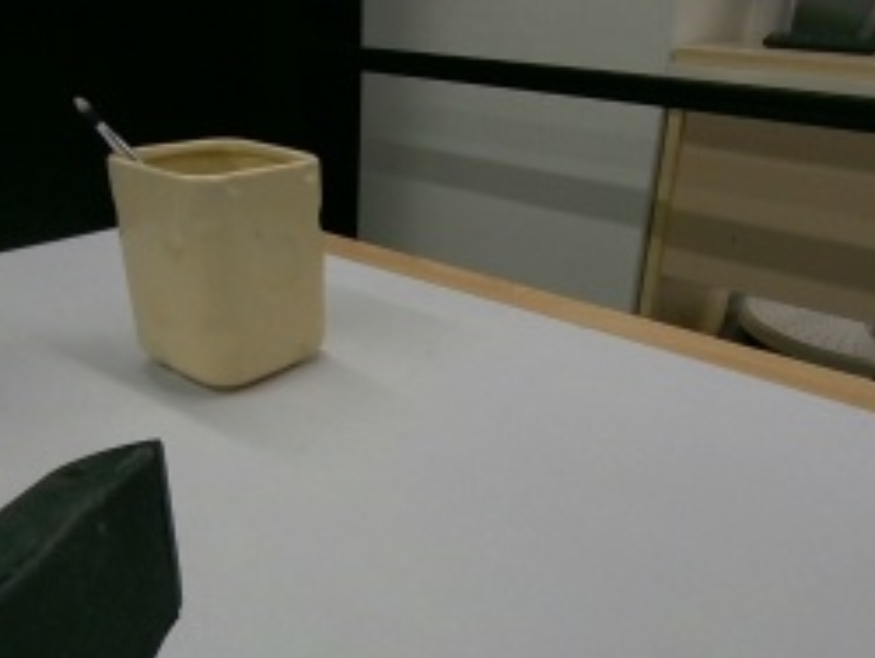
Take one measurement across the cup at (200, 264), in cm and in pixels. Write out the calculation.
True size ≈ 9.7 cm
Edges: (128, 268), (324, 258)
Size in the image = √((324 - 128)² + (268 - 258)²) = 196 px
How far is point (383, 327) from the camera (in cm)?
47.8
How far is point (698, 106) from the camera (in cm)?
110.0
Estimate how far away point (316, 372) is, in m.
0.42
